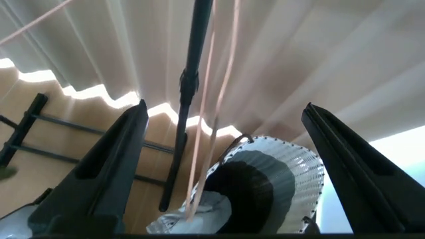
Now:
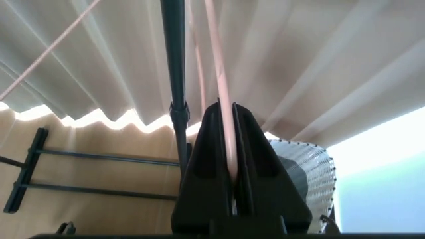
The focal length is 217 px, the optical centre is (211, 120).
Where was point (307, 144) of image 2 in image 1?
[300, 147]
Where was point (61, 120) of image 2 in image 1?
[63, 89]
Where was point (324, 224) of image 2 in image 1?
[306, 224]
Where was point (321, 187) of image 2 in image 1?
[307, 191]
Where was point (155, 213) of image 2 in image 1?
[140, 195]
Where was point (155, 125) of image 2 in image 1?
[154, 111]
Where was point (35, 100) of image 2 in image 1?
[42, 64]
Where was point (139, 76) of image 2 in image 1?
[149, 55]
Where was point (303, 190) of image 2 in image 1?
[287, 194]
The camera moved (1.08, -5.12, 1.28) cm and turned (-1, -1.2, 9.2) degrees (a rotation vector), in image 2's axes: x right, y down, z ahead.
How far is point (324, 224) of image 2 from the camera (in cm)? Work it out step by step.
Match in image 1: (306, 224)
Lens distortion: small
With the camera's turn undone = (306, 224) rotated by (1, 1.2, -9.2) degrees = (326, 204)
Disparity in y = 204 - 224 = -20 px
Pixels from centre = 204 - 120 = 84 px
Depth = (focal length × move down - pixels from centre × move ahead) / disparity = (217 × (-5.12) - 84 × 1.28) / (-20) = (-1111.04 - 107.52) / (-20) = -1218.56 / (-20) = 60.9 cm
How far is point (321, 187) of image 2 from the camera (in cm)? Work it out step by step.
Match in image 1: (307, 191)
Lens distortion: small
With the camera's turn undone = (307, 191) rotated by (1, 1.2, -9.2) degrees = (322, 171)
Disparity in y = 171 - 187 = -16 px
Pixels from centre = 171 - 120 = 51 px
Depth = (focal length × move down - pixels from centre × move ahead) / disparity = (217 × (-5.12) - 51 × 1.28) / (-16) = (-1111.04 - 65.28) / (-16) = -1176.32 / (-16) = 73.5 cm
